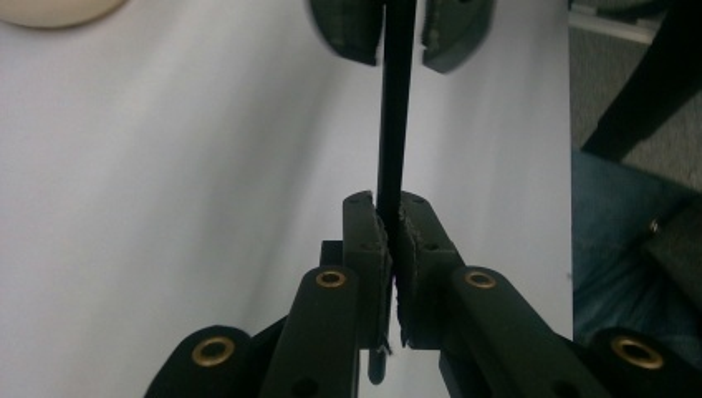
Tell me the distance between the camera and pixel (0,256).
a. 5 cm b. 8 cm c. 12 cm d. 17 cm
Answer: d
Tell me the distance between the camera and the thin black rod seen at (394,108).
a. 14 cm b. 8 cm
Answer: b
Tell me the distance between the camera and pixel (322,55).
a. 23 cm b. 48 cm
Answer: a
Tell me the distance between the camera and pixel (179,67).
a. 22 cm b. 11 cm
Answer: a
Tell me the distance between the camera and pixel (292,198).
a. 19 cm b. 34 cm c. 11 cm d. 6 cm
Answer: a
